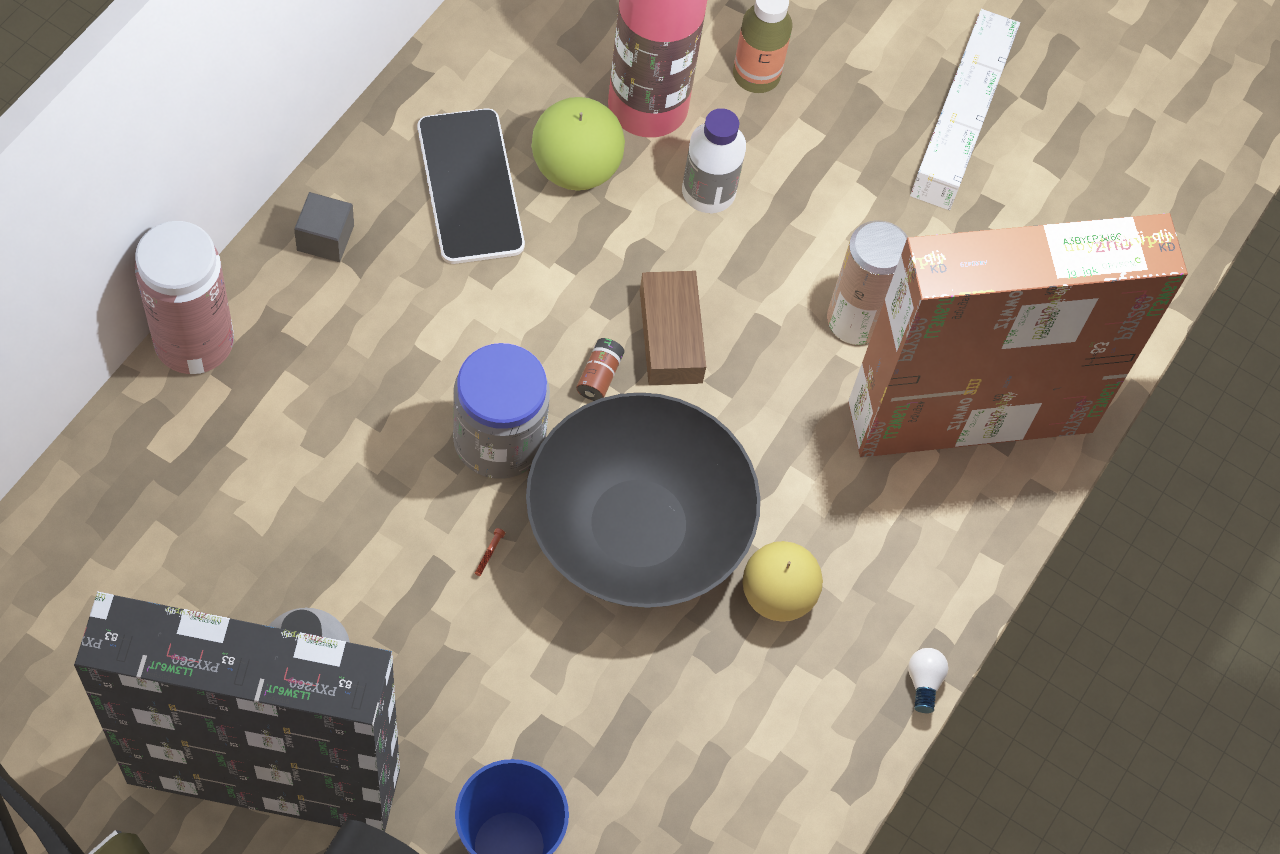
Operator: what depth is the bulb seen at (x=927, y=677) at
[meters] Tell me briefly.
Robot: The bulb seen at (x=927, y=677) sits about 1.82 m away.
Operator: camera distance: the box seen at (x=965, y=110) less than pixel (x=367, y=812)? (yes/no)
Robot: no
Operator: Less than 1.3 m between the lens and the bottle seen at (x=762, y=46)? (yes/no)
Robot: no
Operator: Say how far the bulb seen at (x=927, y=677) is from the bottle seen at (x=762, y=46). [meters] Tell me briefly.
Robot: Roughly 0.60 m.
